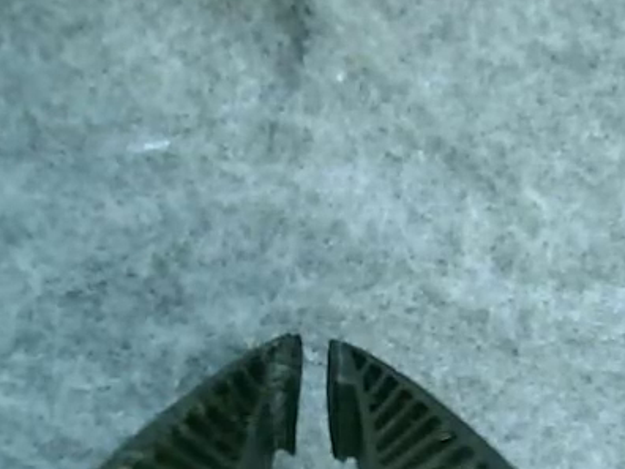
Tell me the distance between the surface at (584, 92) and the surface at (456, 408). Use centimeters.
6.8 centimeters or so.
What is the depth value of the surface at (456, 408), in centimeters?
Estimated at 13.3 centimeters.
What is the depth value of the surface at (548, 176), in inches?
5.4 inches, roughly.
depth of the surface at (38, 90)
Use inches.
Approximately 5.4 inches.
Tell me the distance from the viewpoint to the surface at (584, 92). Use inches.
The surface at (584, 92) sits about 5.5 inches away.
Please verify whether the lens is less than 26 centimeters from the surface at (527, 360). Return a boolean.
True
